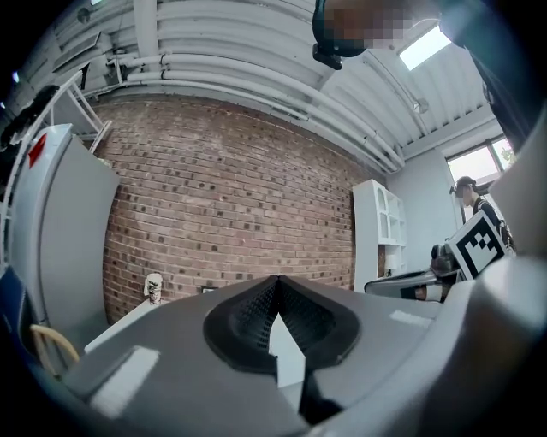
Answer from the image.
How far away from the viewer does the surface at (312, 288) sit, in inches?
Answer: about 3 inches
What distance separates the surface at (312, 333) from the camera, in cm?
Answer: about 6 centimetres
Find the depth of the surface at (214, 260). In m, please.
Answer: about 0.76 metres
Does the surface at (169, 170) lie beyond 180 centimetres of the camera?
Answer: no
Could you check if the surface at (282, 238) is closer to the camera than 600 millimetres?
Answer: no
